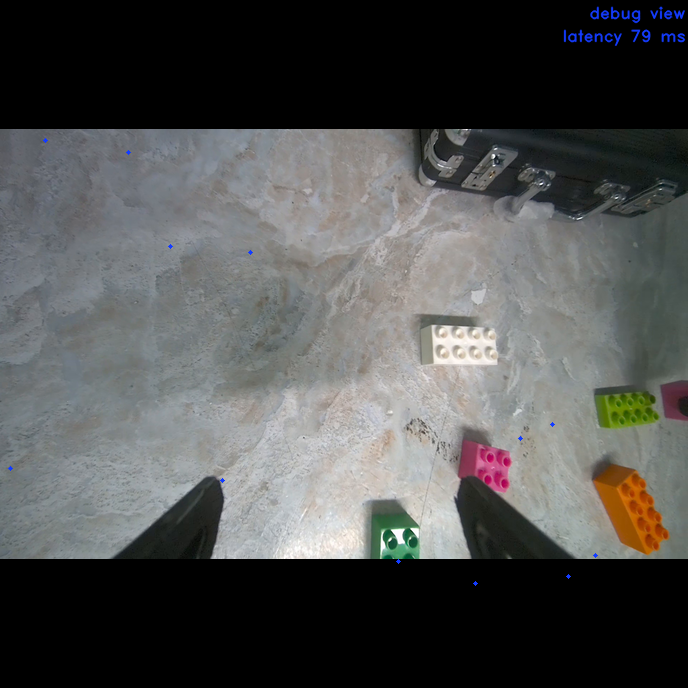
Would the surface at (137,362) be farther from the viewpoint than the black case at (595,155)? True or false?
false
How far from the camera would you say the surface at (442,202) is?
Maybe 25 cm.
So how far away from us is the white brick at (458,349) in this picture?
Looks like 21 cm.
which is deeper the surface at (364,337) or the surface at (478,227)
The surface at (478,227).
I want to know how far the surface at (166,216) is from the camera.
It's 19 cm away.
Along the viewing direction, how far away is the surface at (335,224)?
That's 22 cm.
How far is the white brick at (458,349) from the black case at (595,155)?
Approximately 20 cm.
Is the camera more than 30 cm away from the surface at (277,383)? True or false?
false
